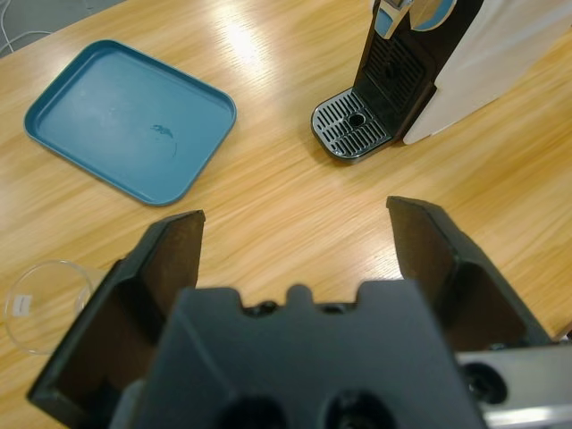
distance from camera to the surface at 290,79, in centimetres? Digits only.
35.7
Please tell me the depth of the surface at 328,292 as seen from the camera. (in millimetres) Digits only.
290
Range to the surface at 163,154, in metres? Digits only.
0.325
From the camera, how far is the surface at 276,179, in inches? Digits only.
12.7
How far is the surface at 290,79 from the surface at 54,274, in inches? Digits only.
14.5
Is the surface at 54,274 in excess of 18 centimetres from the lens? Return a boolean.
True
